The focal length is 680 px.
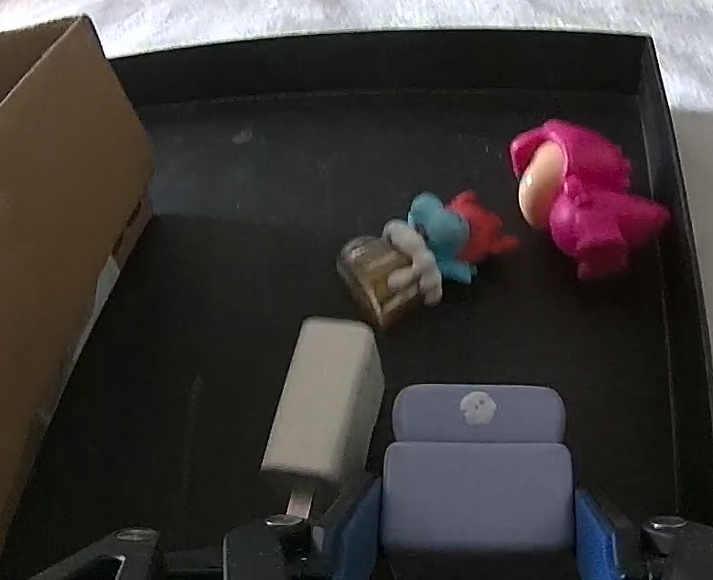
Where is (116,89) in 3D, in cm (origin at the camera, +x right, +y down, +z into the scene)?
(-9.2, -7.4, 23.7)

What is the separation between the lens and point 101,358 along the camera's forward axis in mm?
238

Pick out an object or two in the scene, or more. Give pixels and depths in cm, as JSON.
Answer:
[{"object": "lavender block", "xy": [476, 511], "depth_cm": 11.8}, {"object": "tray", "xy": [680, 310], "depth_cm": 18.7}]

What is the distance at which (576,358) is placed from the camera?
200 mm

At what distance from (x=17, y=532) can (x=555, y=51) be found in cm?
28.3

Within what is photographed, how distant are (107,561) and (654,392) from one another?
16.1 centimetres

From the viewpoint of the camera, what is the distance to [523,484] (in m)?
0.120

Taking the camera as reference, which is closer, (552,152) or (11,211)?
(11,211)

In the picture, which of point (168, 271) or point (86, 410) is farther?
point (168, 271)

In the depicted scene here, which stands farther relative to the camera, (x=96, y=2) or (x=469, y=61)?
(x=96, y=2)

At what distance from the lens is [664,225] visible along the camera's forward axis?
20.3 cm

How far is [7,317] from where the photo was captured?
0.191m

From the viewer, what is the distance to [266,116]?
1.047 feet

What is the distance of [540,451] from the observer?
0.403 feet

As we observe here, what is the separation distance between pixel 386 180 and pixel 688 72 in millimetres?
169

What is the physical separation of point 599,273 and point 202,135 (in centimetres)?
20.2

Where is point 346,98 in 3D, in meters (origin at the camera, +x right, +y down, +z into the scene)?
(-0.007, -0.091, 0.317)

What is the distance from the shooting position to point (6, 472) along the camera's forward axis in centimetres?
18.8
